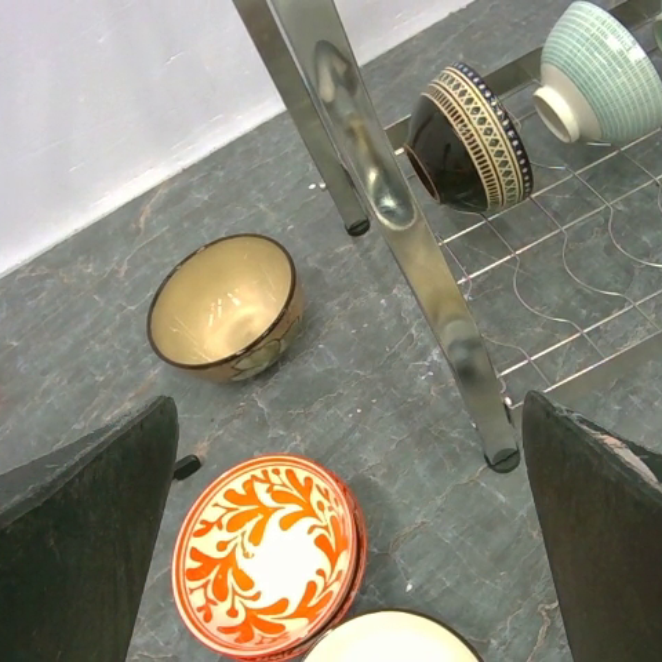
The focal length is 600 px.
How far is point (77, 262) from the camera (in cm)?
66.9
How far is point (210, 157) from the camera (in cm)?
69.9
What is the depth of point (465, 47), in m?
0.661
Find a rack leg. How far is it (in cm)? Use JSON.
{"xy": [360, 145], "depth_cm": 23.9}
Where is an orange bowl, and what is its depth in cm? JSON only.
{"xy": [266, 557], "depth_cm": 38.3}
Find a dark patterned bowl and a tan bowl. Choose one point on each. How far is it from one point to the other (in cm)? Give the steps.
Dark patterned bowl: at (465, 148), depth ≈ 39.7 cm
Tan bowl: at (231, 299), depth ≈ 51.9 cm
Gap in the image plane ≈ 20.5 cm
Depth gap = 51.9 - 39.7 = 12.2 cm
Total distance = √(gap in the image plane² + depth gap²) = √(20.5² + 12.2²) = 23.9 cm
